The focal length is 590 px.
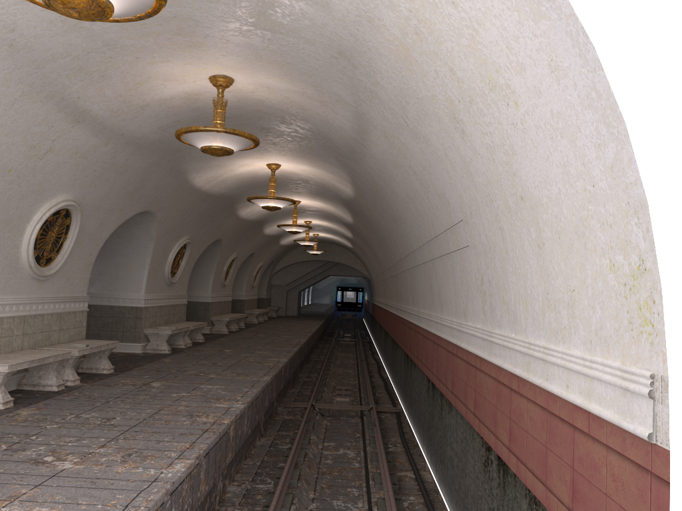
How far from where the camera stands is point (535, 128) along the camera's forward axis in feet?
10.0

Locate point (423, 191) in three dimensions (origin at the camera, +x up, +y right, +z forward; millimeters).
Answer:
(716, 934, 6651)

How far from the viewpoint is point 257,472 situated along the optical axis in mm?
8031

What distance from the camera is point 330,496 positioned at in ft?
24.8

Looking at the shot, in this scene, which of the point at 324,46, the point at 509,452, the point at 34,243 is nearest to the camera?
the point at 509,452

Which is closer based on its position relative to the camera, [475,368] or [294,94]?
[475,368]

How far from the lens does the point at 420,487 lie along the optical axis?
7.55 meters

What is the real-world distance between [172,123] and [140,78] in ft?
5.45

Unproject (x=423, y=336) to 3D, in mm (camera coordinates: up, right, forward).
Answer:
(-1290, 1311, 9416)

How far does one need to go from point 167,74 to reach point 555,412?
5715 mm

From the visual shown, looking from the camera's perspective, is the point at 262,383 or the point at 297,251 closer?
the point at 262,383

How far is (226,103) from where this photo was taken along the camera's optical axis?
7191 mm

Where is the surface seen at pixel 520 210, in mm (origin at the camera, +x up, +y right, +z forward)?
(281, 1122, 3692)

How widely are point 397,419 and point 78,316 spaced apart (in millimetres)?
6130

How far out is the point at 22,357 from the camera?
23.7 feet

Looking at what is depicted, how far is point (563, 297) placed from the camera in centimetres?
319

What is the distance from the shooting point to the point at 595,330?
279 cm

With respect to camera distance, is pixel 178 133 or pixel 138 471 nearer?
pixel 138 471

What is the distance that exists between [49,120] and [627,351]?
255 inches

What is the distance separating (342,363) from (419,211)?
14877 millimetres

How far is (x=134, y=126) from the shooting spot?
26.5ft

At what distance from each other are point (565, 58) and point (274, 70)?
4689 millimetres

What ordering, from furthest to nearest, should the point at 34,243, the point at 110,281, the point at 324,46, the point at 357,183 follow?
the point at 110,281, the point at 357,183, the point at 34,243, the point at 324,46
